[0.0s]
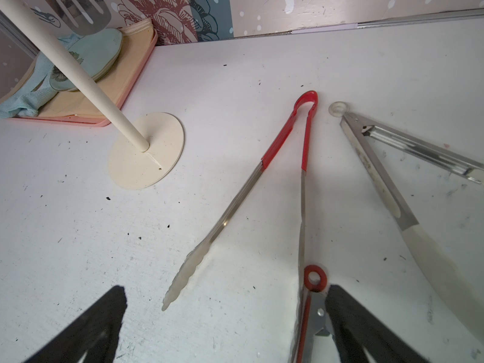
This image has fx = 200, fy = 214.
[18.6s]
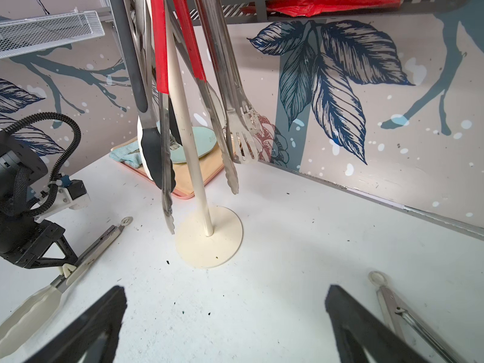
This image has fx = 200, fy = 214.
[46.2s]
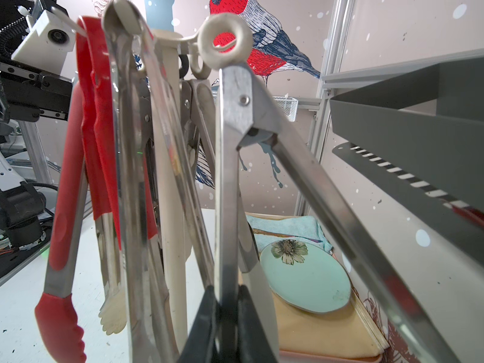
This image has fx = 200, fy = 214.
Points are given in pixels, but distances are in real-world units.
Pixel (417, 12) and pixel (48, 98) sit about 0.595 m from each other.
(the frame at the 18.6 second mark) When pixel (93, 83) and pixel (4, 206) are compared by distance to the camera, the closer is pixel (4, 206).
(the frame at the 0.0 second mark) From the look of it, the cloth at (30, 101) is 0.401 m from the camera.
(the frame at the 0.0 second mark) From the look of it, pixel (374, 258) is 0.214 m from the camera.
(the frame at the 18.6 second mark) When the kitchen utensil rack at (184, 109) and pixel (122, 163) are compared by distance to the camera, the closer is the kitchen utensil rack at (184, 109).
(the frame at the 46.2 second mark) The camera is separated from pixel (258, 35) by 0.597 m.
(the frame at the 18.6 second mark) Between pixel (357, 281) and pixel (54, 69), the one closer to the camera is pixel (357, 281).
